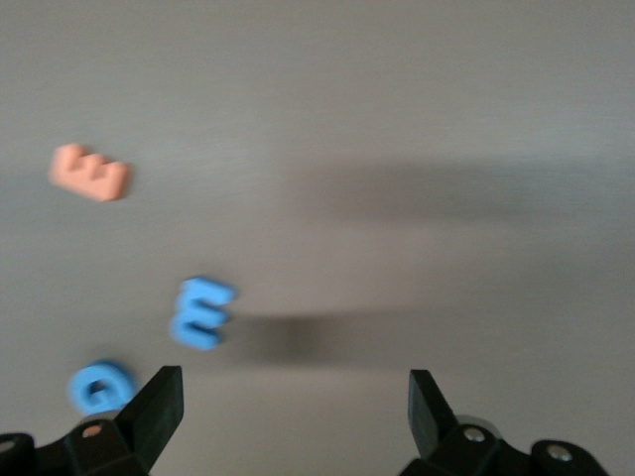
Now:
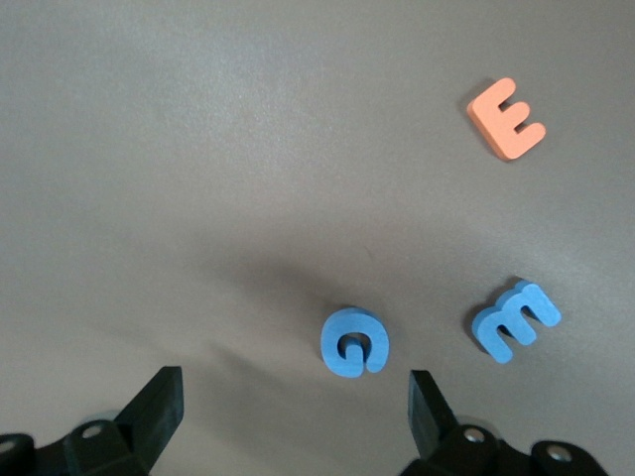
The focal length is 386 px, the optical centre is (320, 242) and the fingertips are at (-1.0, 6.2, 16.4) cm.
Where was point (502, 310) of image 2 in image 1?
[184, 311]
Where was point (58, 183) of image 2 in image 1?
out of view
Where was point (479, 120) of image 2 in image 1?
[61, 186]
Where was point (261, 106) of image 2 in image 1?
out of view
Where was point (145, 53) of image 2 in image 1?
out of view
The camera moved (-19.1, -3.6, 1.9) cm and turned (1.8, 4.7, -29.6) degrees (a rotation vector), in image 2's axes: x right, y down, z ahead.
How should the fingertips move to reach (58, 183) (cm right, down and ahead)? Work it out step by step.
Match in image 1: out of view, so can't triangulate
Depth ≈ 17.5 cm
Right of the camera ≈ -12.1 cm
Down from the camera ≈ -2.7 cm
From the fingertips = (right, down, depth) − fingertips = (-12.1, -2.7, 17.5) − (-1.0, 6.2, 16.4) = (-11.1, -8.9, 1.1) cm
Is that point where the fingertips would close? no
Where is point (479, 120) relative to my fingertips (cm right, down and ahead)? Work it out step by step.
Match in image 1: (61, 186)
Lens distortion: small
Without the rotation = (61, 186) rotated by (-1.8, -4.7, 29.6) degrees = (79, 61)
Disparity in x = 79 − 479 = -400 px
Pixels from centre = 79 − 320 = -241 px
Depth = (focal length × move right − pixels from centre × move ahead) / disparity = (386 × (-19.1) − (-241) × 1.9) / (-400) = (-7372.6 − (-457.9)) / (-400) = -6914.7 / (-400) = 17.3 cm
Right of the camera = (x − centre x) × depth / focal length = (479 − 320) × 17.3 / 386 = 7.1 cm
Down from the camera = (y − centre y) × depth / focal length = (120 − 242) × 17.3 / 386 = -5.5 cm
From the fingertips = (right, down, depth) − fingertips = (7.1, -5.5, 17.3) − (-1.0, 6.2, 16.4) = (8.1, -11.7, 0.9) cm
Is that point where the fingertips would close? no
